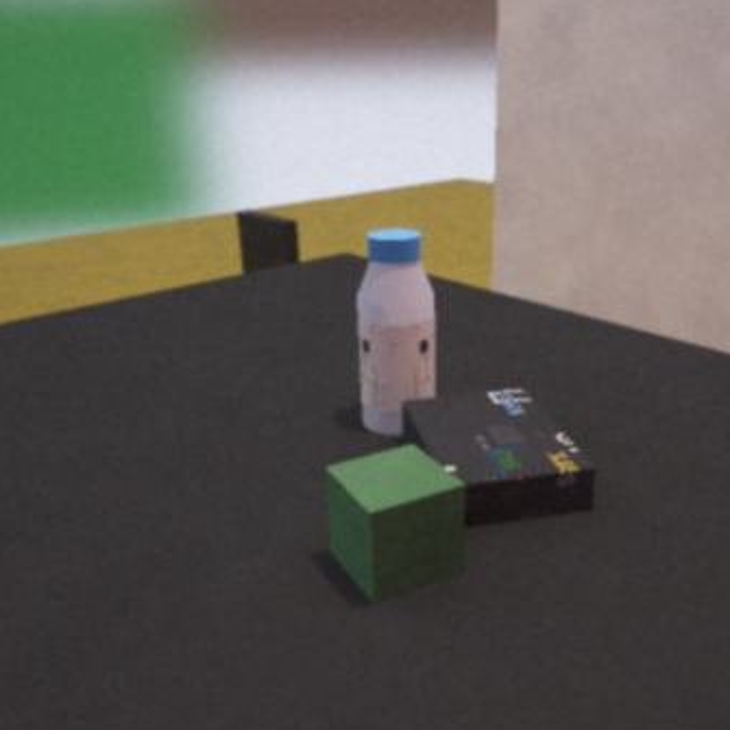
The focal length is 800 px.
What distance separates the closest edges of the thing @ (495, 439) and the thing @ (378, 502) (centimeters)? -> 1 centimetre
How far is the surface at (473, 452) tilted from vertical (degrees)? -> 90 deg
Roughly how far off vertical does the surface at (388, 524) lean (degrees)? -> 0 deg
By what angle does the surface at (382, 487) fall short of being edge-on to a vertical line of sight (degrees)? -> 90 deg
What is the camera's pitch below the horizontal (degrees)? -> 21 deg
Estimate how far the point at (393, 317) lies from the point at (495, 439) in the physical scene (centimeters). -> 9 centimetres
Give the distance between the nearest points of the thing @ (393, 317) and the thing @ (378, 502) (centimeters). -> 10 centimetres
